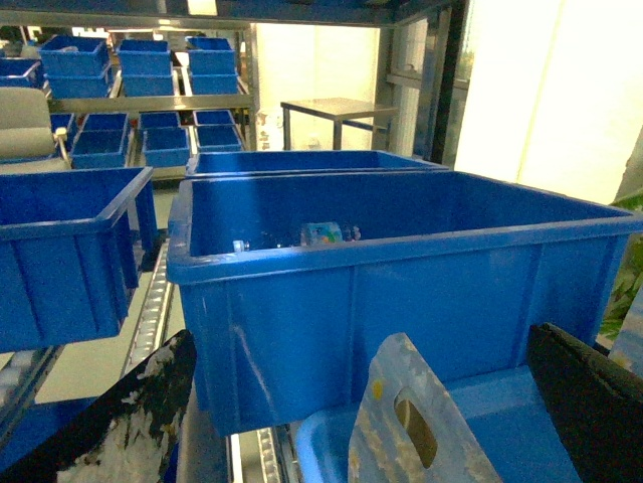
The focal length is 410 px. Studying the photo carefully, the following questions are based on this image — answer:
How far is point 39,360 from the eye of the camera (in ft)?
1.70

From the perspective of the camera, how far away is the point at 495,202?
618mm

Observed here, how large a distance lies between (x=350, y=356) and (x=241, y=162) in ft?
2.03

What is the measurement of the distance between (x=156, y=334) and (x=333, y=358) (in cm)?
33.2

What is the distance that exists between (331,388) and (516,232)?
8.49 inches

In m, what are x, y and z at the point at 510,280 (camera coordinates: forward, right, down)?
(0.382, 0.170, 0.031)

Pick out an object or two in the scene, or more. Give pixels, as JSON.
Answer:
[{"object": "grey metal stand", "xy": [336, 106]}]

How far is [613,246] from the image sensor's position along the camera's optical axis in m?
0.41

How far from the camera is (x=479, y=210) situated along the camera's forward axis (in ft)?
2.14

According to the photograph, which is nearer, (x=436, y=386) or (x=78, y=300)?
(x=436, y=386)

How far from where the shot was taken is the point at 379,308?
13.42 inches

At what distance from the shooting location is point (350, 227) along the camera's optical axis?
26.48 inches

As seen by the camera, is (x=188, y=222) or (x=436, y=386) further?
(x=188, y=222)

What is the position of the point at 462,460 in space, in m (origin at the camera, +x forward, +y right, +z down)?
(0.173, 0.057, 0.092)

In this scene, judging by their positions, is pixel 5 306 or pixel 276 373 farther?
pixel 5 306

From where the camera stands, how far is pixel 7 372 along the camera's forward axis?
479 mm

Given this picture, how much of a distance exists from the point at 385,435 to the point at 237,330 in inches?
5.34

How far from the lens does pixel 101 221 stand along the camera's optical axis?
1.591ft
